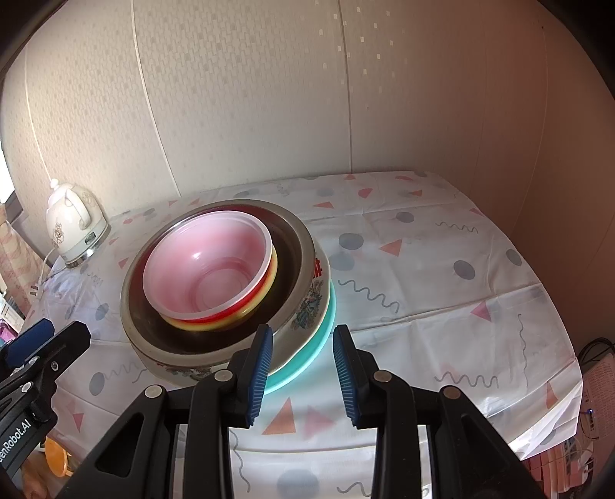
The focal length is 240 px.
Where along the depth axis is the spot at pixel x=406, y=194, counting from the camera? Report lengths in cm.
The spot at pixel x=406, y=194 sits about 36.9 cm away.
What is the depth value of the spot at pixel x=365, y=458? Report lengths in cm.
Maybe 12.6 cm.
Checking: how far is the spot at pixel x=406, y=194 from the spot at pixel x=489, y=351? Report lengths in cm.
Approximately 29.1 cm.
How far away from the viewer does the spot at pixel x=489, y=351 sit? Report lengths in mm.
That's 165 mm.
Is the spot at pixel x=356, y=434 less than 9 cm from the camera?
No.
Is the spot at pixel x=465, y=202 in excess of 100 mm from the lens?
Yes.
